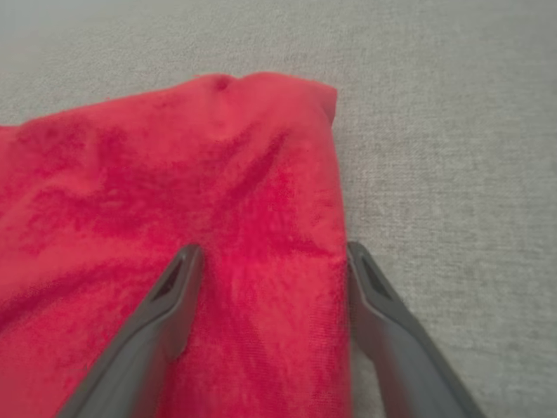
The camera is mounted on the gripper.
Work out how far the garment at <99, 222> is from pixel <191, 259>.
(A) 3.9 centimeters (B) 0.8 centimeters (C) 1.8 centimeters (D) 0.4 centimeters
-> A
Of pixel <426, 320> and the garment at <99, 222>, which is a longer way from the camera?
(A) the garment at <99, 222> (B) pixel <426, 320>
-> A
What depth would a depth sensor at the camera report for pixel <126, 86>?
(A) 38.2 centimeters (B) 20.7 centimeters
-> B
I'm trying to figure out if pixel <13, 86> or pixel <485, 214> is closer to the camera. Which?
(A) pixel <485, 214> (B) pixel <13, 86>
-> A
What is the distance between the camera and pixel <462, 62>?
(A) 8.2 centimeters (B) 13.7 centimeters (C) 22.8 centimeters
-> B
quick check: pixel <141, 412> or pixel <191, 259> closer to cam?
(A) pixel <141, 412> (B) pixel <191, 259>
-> A
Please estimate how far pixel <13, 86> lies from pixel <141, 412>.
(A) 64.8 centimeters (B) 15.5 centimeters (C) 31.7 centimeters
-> C
